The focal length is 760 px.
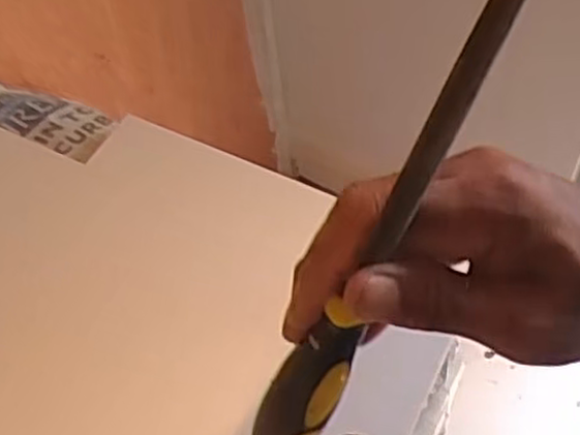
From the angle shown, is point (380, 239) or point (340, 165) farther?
point (340, 165)

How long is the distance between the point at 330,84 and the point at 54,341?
2.832ft

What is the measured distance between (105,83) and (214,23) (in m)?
0.20

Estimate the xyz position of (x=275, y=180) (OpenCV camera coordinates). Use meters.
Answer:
(-0.010, -0.027, 0.551)

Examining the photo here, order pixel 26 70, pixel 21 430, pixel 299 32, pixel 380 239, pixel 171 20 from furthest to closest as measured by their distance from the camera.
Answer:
pixel 299 32 > pixel 171 20 > pixel 26 70 > pixel 21 430 > pixel 380 239

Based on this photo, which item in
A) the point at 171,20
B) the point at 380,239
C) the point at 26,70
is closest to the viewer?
the point at 380,239

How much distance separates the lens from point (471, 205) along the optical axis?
0.855 ft

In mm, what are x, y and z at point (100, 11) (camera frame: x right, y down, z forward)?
(-213, -232, 854)

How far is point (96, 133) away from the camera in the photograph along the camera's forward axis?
614 mm

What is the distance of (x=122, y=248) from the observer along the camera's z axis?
540mm

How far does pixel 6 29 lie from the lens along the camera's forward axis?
2.465 feet

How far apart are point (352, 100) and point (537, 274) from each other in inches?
43.13

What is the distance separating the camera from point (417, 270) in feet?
0.88

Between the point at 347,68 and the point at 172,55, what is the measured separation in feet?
1.25

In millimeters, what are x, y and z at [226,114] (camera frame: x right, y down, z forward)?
(-94, -154, 1129)

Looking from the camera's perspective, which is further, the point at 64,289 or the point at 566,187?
the point at 64,289

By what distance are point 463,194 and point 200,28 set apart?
81.0 centimetres

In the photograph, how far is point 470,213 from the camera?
260 millimetres

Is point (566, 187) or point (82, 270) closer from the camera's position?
point (566, 187)

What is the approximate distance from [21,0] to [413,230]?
62.0 cm

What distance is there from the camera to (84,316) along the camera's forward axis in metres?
0.54

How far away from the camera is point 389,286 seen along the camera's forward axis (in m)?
0.27

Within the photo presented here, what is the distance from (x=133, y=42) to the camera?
919mm
